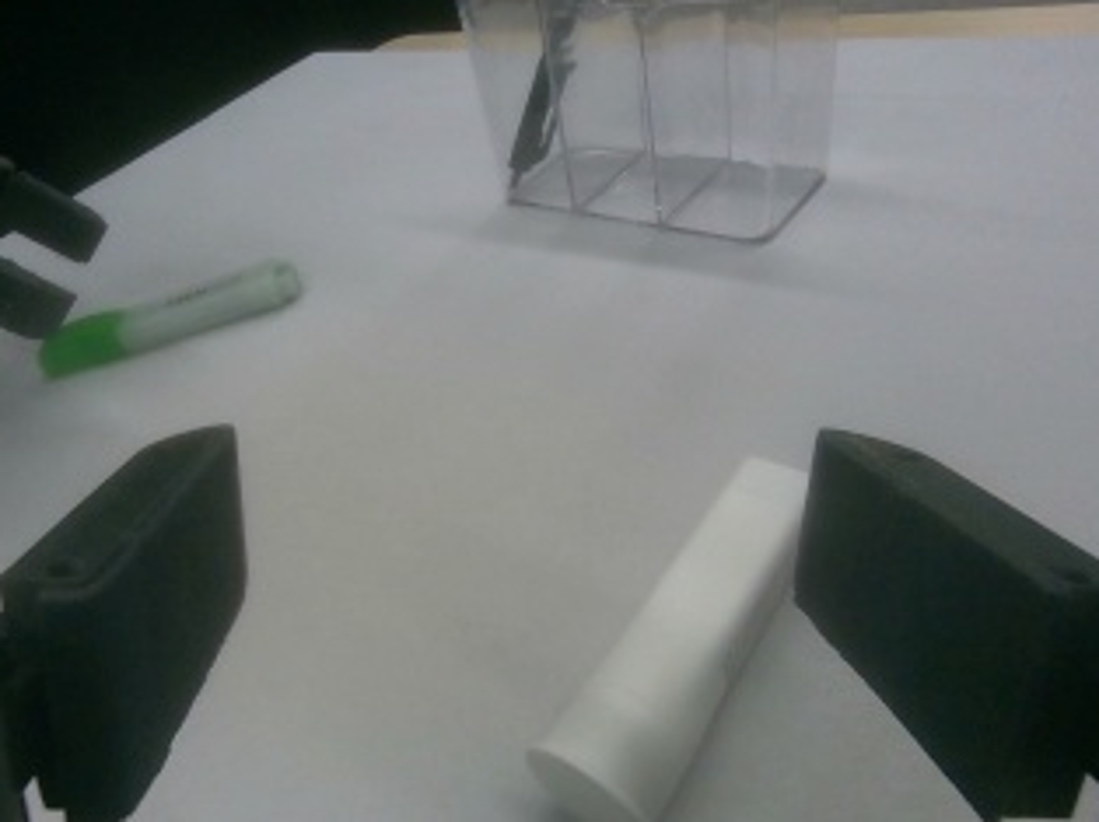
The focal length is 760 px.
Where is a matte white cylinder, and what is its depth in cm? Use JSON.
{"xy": [607, 760], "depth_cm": 13.4}
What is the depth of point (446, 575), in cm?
20.6
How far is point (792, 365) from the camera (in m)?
0.231
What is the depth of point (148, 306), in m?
0.341
